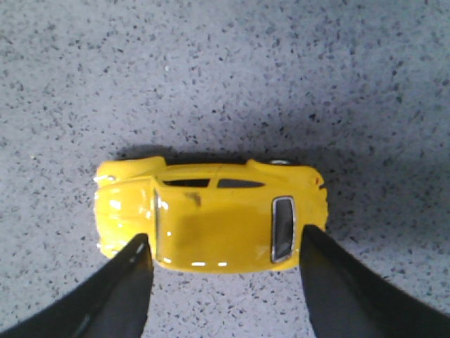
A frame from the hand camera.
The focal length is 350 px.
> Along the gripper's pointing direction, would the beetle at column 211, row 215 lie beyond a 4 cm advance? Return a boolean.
false
